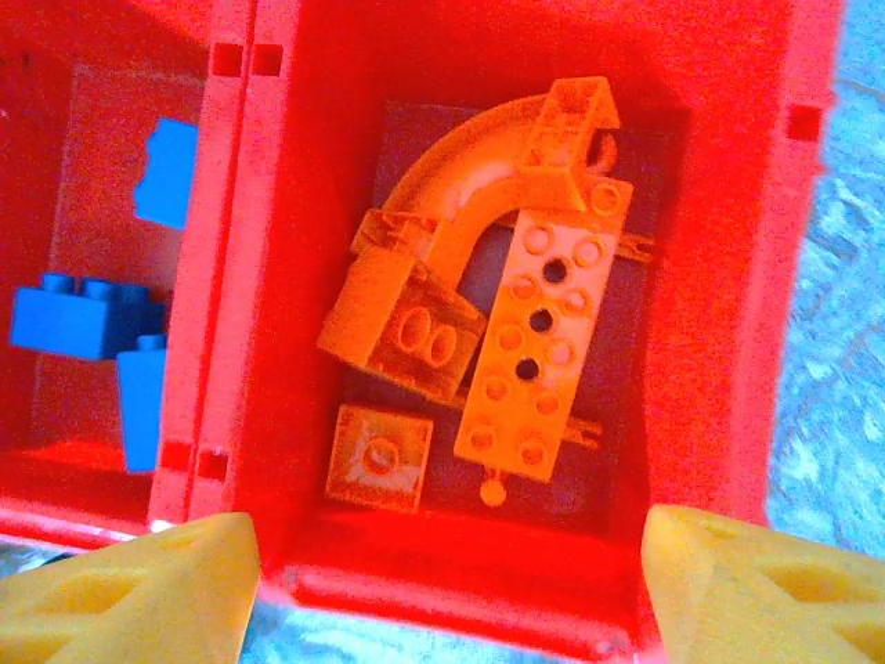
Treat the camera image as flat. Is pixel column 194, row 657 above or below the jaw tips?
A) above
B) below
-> B
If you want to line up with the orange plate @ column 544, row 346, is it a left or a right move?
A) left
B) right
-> B
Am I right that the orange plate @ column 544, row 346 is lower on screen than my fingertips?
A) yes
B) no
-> B
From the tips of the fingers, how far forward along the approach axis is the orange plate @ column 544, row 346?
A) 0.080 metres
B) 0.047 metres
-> A
